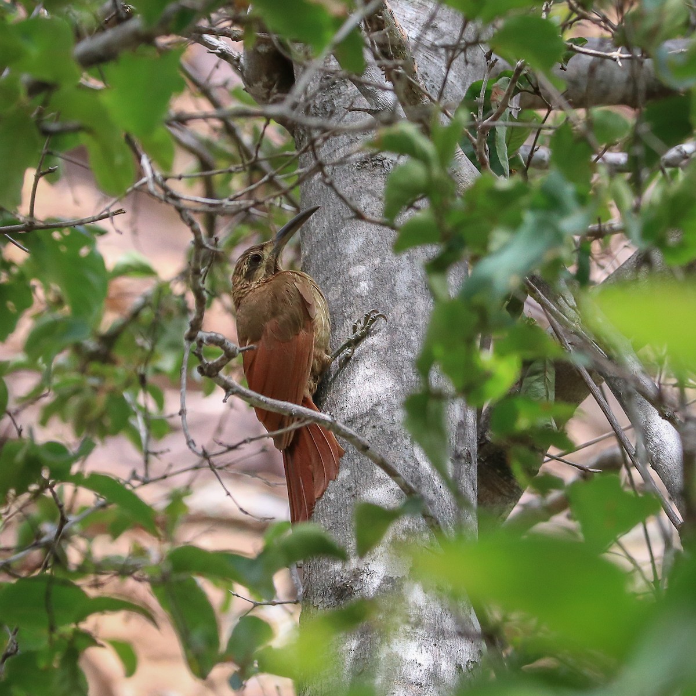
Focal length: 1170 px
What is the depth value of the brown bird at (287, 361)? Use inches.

39.8 inches.

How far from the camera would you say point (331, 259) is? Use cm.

91.9 centimetres.

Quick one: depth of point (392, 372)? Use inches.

32.7 inches.

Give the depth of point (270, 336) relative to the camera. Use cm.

105.2 centimetres.

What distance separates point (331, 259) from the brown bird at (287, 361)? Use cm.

12.7 centimetres.

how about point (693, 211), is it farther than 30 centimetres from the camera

Yes.

